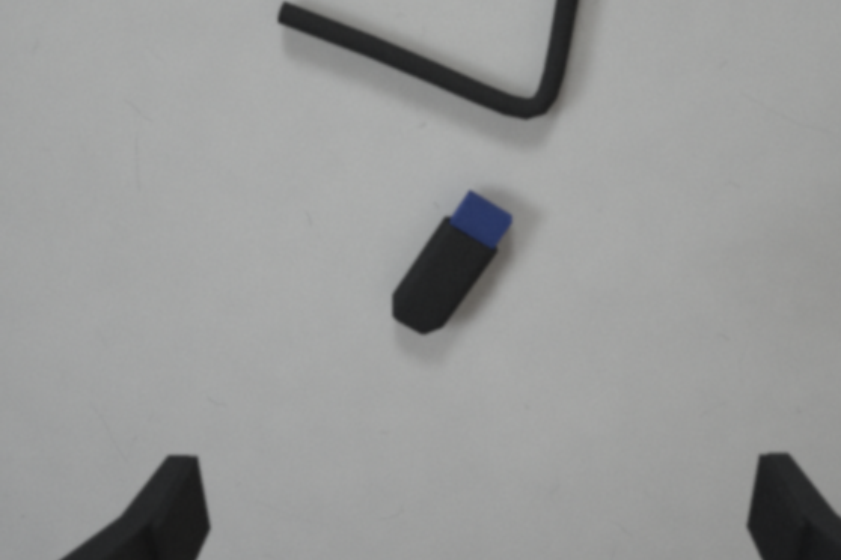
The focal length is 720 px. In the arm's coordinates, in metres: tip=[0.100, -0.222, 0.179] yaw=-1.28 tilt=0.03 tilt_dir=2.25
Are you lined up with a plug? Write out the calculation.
Plug: pixel (449, 264)
Where the gripper would land: (488, 260)
Error right in the picture ≈ -0.013 m
Error up in the picture ≈ 0.003 m
Picture right, in the arm's axes = (cos(yaw), sin(yaw)) = (cos(-1.28), sin(-1.28)) = (0.287, -0.958)
Picture up, in the arm's axes = (-sin(yaw), cos(yaw)) = (0.958, 0.287)
Move = error right * picture right + error up * picture up = -0.013 * (0.287, -0.958) + 0.003 * (0.958, 0.287) = (-0.001, 0.013) m
Goal = tip + move = (0.100, -0.222) + (-0.001, 0.013) = (0.099, -0.209) m
Length of the move = sqrt((-0.001)^2 + 0.013^2) = 0.013 m
Lined up (within 0.02 m)? 0.013 < 0.02, so yes
